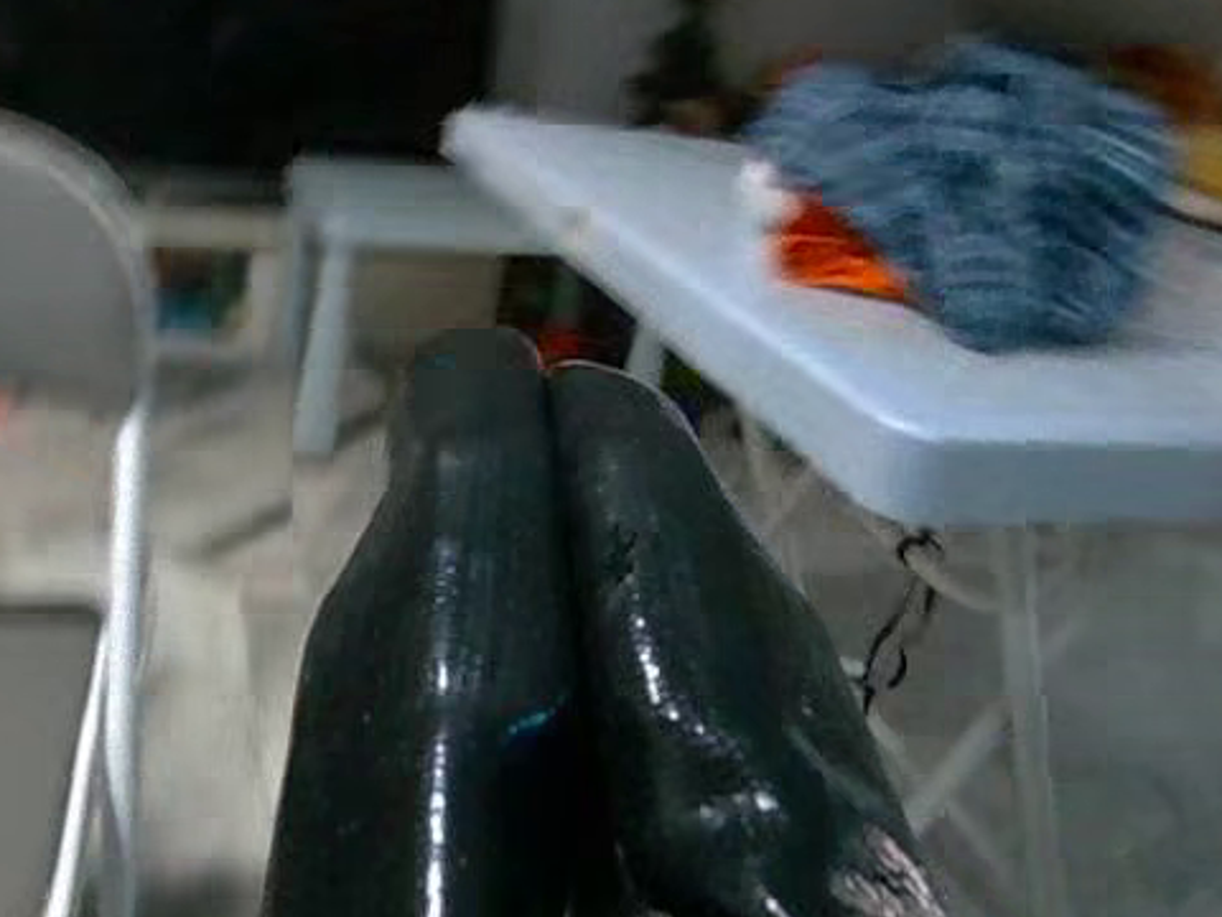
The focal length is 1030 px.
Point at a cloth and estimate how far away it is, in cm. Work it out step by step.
Pixel: (1006, 182)
Edge pixels: (899, 80), (1136, 299)
Size in pixels = sqrt((1136 - 899)^2 + (299 - 80)^2) = 323 px
Physical size: about 19.2 cm
Distance from the camera = focal length * physical size / size in pixels = 1030 * 19.2 / 323 = 61.2 cm
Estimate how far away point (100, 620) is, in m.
0.772
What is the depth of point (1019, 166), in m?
0.576
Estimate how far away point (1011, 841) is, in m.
0.931
